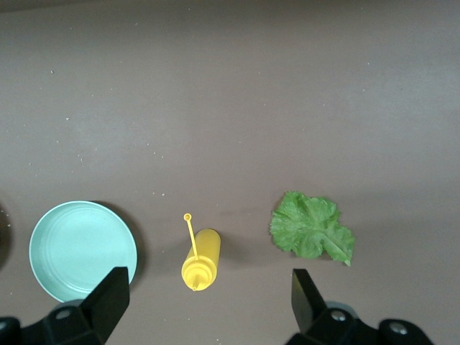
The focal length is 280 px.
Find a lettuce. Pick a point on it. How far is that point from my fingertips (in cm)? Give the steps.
Where the fingertips would meet: pixel (213, 274), depth ≈ 16.4 cm
Lettuce: pixel (305, 228), depth ≈ 49.3 cm
Forward = object depth - fingertip depth = 49.3 - 16.4 = 32.9 cm
Right of the fingertips ≈ 14.2 cm
Down from the fingertips ≈ 3.7 cm
Straight-line distance = sqrt(forward^2 + right^2 + down^2) = sqrt(32.9^2 + 14.2^2 + 3.7^2) = 36.0 cm
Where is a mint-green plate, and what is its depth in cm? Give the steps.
Position in the image: (80, 240)
Opposite edges: (31, 265), (130, 231)
Apparent size = sqrt((130 - 31)^2 + (265 - 231)^2) = 105 px
Real size ≈ 19.2 cm
Distance = focal length * real size / apparent size = 280 * 19.2 / 105 = 51.2 cm
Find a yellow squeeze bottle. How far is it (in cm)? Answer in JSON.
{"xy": [200, 265], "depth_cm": 36.2}
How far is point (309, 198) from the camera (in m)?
0.486
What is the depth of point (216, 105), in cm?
49.3
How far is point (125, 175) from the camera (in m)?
0.509
